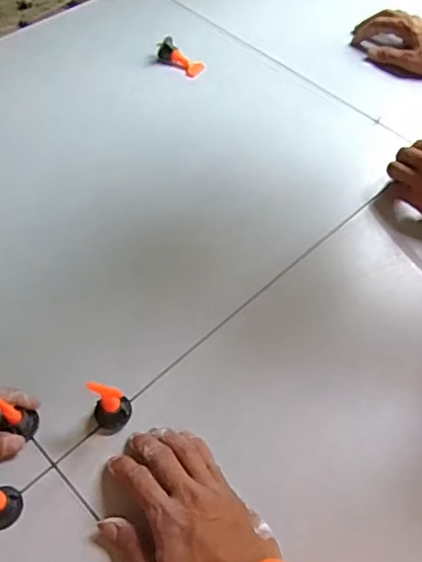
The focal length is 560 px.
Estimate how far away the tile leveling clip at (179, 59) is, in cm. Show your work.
Edge pixels: (159, 44), (197, 76)
Actual size ≈ 7.4 cm
Size in pixels = √((197 − 159)² + (76 − 44)²) = 50 px
Distance = focal length × actual size ÷ size in pixels = 560 × 7.4 ÷ 50 = 82.9 cm
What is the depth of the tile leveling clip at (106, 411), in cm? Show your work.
Edge pixels: (106, 384), (106, 434)
Actual size ≈ 4.4 cm
Size in pixels = 434 − 384 = 50 px
Distance = focal length × actual size ÷ size in pixels = 560 × 4.4 ÷ 50 = 49.3 cm
